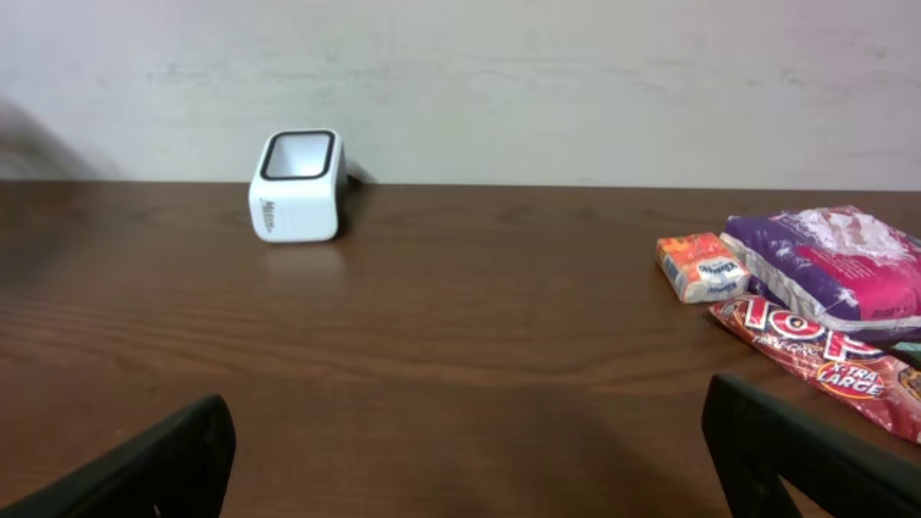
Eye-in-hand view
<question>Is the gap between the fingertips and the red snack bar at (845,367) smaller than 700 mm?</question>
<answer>yes</answer>
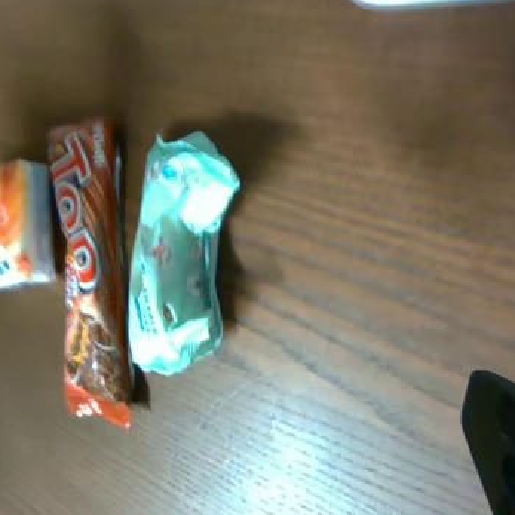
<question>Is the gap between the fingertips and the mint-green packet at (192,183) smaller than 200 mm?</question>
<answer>yes</answer>
